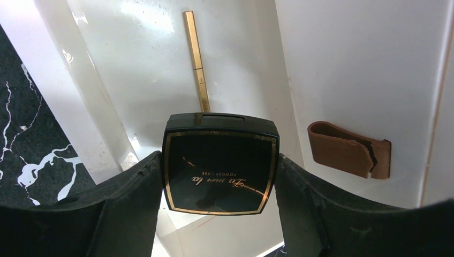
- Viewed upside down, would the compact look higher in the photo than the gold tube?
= yes
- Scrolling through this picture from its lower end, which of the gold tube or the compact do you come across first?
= the compact
